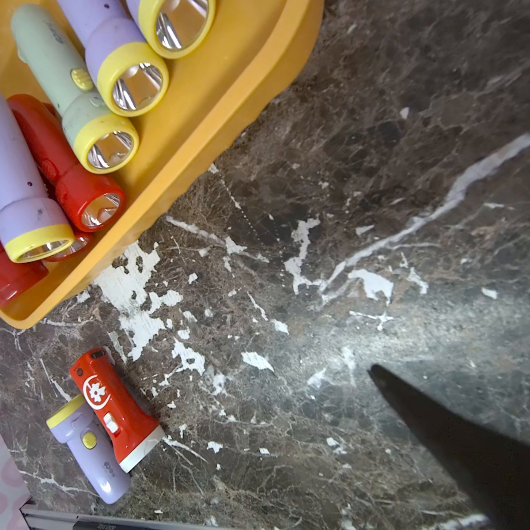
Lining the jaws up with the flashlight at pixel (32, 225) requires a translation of 131 mm to the left and 23 mm up.
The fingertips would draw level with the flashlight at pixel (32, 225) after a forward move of 120 mm.
